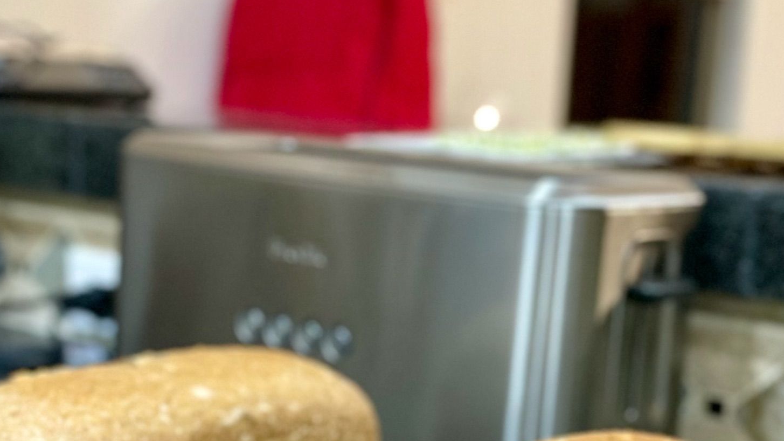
Q: Estimate the real-world distance between the stainless steel toaster at column 415, row 281 and the point at column 282, row 162. Roughly is fine. Say it as you would aloud.
A: Fourteen centimetres
Q: Is the gap between the camera and the stainless steel toaster smaller than 110 centimetres? (yes/no)
A: No
Q: Distance of the point at column 199, row 144 from camera < 70 centimetres? (yes/no)
A: No
Q: Where along the depth axis is the point at column 343, row 316, counting from the camera? Roughly is fine. Say it as you would aloud.
A: One hundred thirty-eight centimetres
Q: Along the viewing direction, how far away is the point at column 598, row 383? Roughly is fine. Say it as you would aloud.
A: One hundred thirty centimetres
